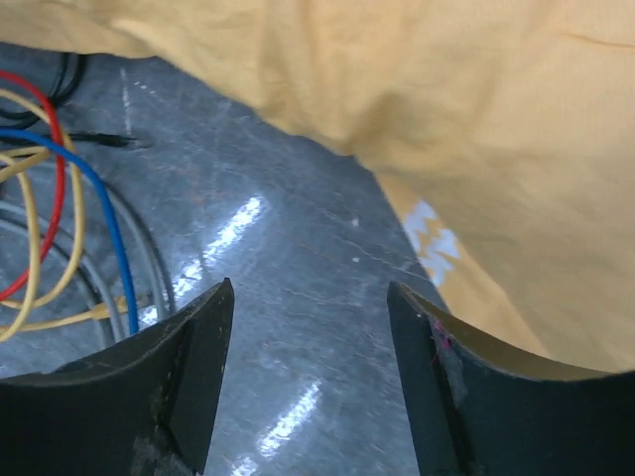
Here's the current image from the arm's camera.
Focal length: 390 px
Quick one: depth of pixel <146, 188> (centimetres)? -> 32.4 cm
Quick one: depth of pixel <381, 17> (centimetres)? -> 16.5 cm
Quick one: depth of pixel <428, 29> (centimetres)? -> 15.6 cm
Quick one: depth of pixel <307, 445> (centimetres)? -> 29.7 cm
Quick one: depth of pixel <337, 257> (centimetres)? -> 30.4 cm
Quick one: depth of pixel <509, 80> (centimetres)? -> 14.9 cm
